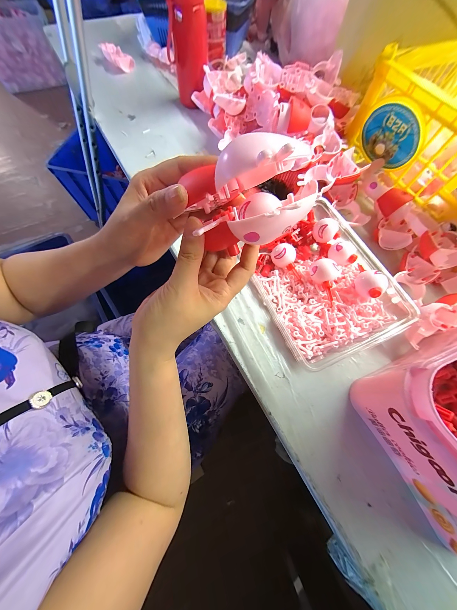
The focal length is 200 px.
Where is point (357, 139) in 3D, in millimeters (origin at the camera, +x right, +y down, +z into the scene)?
(249, -320, 386)

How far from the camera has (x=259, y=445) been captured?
827 mm

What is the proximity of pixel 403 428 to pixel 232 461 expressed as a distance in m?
0.839

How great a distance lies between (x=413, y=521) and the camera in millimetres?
204

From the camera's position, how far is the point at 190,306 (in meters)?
0.167

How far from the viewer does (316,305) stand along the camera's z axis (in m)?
0.264

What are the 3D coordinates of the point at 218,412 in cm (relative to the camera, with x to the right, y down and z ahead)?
(-1.7, 18.0, 33.5)

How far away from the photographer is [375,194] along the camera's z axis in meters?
0.338

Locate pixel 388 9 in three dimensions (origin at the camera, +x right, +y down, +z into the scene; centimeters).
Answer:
(26.5, -48.7, 32.9)

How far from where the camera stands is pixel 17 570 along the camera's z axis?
0.126 meters

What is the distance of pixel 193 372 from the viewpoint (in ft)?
1.088

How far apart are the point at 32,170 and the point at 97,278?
2002 mm

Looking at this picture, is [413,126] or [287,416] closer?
[287,416]

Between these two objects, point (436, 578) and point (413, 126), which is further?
point (413, 126)

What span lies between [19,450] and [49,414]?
0.114 feet

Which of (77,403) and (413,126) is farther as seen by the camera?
(413,126)

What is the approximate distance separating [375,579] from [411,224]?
422 mm

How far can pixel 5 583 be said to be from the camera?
0.395 feet

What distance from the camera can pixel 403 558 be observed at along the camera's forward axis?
0.623 feet

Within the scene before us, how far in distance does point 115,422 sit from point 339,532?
0.971ft

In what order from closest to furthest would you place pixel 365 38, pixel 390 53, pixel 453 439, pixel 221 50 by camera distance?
pixel 453 439 → pixel 390 53 → pixel 365 38 → pixel 221 50

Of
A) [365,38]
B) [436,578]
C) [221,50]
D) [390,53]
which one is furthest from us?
[221,50]

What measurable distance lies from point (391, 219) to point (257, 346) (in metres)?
0.311
